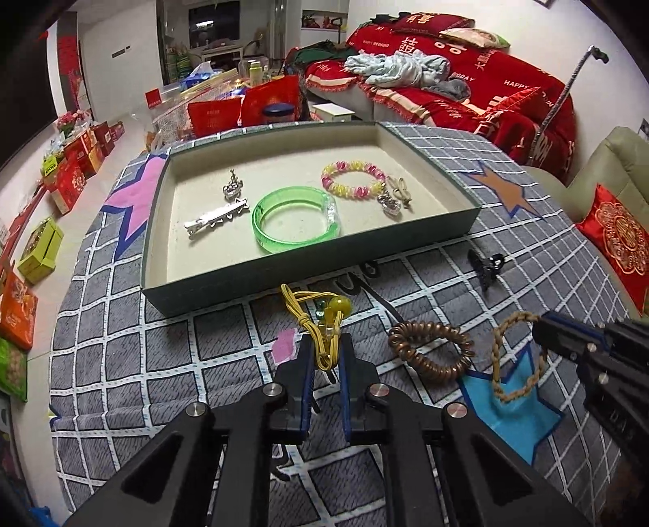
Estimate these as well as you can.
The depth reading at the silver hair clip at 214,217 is 20.6 centimeters.
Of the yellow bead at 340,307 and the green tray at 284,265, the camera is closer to the yellow bead.
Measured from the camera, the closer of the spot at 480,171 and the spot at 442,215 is the spot at 442,215.
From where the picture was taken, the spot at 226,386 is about 13.3 centimeters away.
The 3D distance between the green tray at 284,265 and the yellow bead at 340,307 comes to 5.0 centimeters.
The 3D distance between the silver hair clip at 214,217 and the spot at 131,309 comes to 11.0 centimeters.
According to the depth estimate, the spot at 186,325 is 15.3 centimeters from the camera.
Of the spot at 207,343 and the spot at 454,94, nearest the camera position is the spot at 207,343.
